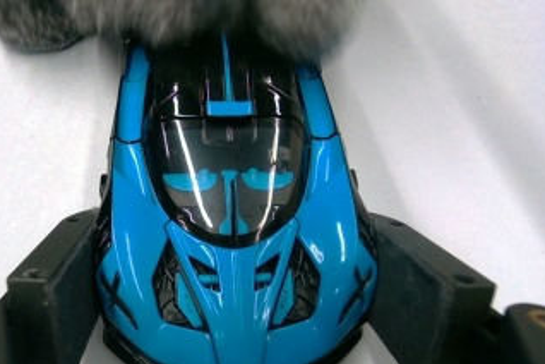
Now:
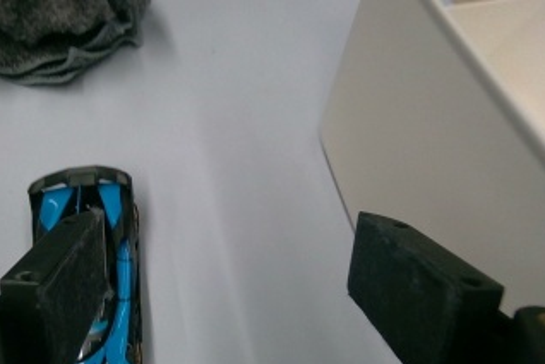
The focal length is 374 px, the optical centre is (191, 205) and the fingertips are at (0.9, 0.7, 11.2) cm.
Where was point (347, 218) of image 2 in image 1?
out of view
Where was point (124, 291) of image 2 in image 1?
[320, 125]
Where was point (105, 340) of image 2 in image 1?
[296, 206]
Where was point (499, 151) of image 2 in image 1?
out of view
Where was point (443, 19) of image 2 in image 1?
out of view
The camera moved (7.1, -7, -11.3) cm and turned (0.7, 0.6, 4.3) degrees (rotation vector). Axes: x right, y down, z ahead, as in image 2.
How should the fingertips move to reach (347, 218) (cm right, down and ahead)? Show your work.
Same point in image 1: out of view, so can't triangulate
Depth ≈ 26.1 cm
Right of the camera = (x - centre x) * depth / focal length = (347 - 191) * 26.1 / 374 = 10.9 cm
Down from the camera = (y - centre y) * depth / focal length = (218 - 205) * 26.1 / 374 = 0.9 cm
Offset = (right, down, depth) - fingertips = (10.9, 0.9, 26.1) - (0.9, 0.7, 11.2) = (10.0, 0.2, 14.9) cm
Is that point where the fingertips would close? no
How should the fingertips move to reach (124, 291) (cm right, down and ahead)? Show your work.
Same point in image 1: (320, 125)
Lens distortion: small
With the camera's turn undone = (320, 125) rotated by (-0.7, -0.6, -4.3) degrees = (309, 121)
Disparity in x = 309 - 124 = 185 px
Pixels from centre = 309 - 191 = 118 px
Depth = (focal length * move right - pixels from centre * move ahead) / disparity = (374 * 7.1 - 118 * (-11.3)) / 185 = (2655.4 - (-1333.4)) / 185 = 3988.8 / 185 = 21.6 cm
Right of the camera = (x - centre x) * depth / focal length = (124 - 191) * 21.6 / 374 = -3.9 cm
Down from the camera = (y - centre y) * depth / focal length = (291 - 205) * 21.6 / 374 = 5.0 cm
Offset = (right, down, depth) - fingertips = (-3.9, 5.0, 21.6) - (0.9, 0.7, 11.2) = (-4.8, 4.3, 10.4) cm
Is that point where the fingertips would close? no
